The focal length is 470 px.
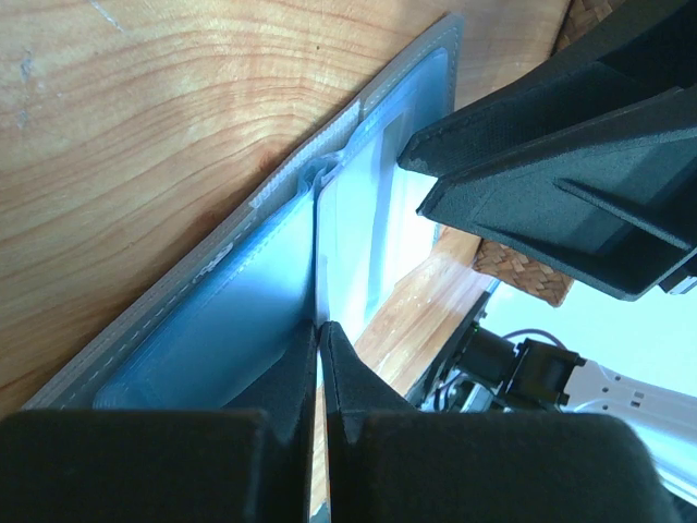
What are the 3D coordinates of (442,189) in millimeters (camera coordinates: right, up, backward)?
(25, 20, -129)

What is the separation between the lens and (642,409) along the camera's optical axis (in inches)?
18.18

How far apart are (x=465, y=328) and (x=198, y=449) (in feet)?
1.912

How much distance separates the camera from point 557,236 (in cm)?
14.9

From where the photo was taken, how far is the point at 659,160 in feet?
0.439

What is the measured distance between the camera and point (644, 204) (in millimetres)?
145

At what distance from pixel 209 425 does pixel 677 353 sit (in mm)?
906

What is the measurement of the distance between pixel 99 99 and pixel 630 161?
0.131 metres

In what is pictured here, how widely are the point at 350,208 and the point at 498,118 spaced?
0.056m

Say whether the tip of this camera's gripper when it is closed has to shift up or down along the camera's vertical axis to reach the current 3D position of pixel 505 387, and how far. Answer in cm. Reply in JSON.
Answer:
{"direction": "down", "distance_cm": 12.8}

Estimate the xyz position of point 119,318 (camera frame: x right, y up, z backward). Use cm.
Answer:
(-4.2, -1.0, -8.3)

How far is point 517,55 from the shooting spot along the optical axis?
0.249 meters

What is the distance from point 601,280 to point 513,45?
5.35 inches

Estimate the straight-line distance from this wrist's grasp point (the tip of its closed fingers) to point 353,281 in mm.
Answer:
23

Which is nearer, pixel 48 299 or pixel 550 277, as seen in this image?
pixel 48 299

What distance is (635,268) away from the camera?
0.156 m

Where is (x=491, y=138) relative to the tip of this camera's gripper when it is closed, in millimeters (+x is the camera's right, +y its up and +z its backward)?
(55, 60, -7)

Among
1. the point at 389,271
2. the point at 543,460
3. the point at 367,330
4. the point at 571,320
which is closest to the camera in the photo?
the point at 543,460

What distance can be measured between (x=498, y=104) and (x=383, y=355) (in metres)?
0.182

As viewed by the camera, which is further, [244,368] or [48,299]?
[244,368]

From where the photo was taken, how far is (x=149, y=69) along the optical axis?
0.067 meters

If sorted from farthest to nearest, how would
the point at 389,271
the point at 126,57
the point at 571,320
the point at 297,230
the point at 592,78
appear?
1. the point at 571,320
2. the point at 389,271
3. the point at 592,78
4. the point at 297,230
5. the point at 126,57

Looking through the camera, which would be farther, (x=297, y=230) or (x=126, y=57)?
(x=297, y=230)

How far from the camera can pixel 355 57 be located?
0.114 meters

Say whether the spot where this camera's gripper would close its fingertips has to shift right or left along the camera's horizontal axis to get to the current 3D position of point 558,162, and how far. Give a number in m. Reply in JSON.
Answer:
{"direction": "right", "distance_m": 0.064}

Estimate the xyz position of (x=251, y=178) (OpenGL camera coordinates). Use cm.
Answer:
(-2.1, 1.8, -9.9)

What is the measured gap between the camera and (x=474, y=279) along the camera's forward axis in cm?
50.4
